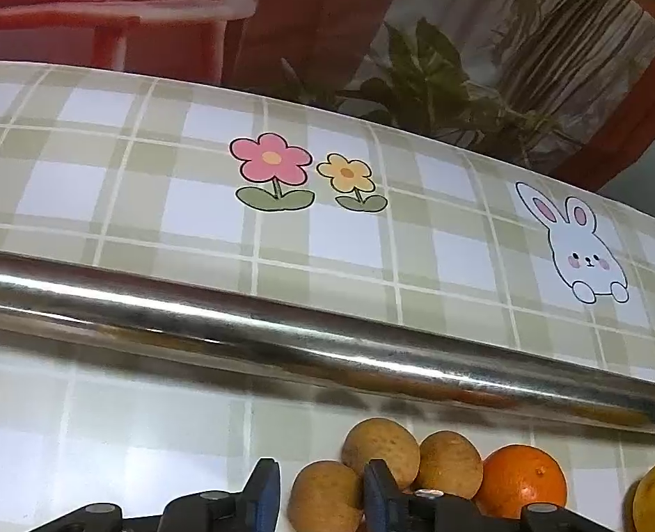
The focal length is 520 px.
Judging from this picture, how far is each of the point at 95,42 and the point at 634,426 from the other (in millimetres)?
478

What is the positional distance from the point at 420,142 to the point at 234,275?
0.156 metres

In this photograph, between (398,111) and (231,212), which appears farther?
(398,111)

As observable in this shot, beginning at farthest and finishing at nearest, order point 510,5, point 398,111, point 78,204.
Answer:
1. point 398,111
2. point 510,5
3. point 78,204

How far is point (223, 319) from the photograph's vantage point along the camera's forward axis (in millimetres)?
166

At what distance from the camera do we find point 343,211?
247mm

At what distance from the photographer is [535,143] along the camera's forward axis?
0.541 m

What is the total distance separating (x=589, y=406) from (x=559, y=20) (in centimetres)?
37.3

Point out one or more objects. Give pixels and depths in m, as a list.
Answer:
- tan fruit [326,501]: 0.147 m
- table [49,407]: 0.154 m
- steel pole [216,313]: 0.166 m

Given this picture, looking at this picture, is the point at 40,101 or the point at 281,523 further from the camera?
the point at 40,101

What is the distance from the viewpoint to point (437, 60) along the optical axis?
0.460 m

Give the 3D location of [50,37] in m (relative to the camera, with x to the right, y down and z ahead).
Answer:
(-0.234, -0.208, 0.378)

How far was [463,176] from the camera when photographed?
0.299m

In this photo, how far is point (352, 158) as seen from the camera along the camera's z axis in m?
0.271

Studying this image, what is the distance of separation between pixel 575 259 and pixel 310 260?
171 millimetres

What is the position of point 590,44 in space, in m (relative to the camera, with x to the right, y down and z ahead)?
(0.253, -0.226, 0.433)

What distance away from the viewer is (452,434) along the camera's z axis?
18.2 centimetres

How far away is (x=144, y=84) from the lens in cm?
25.8
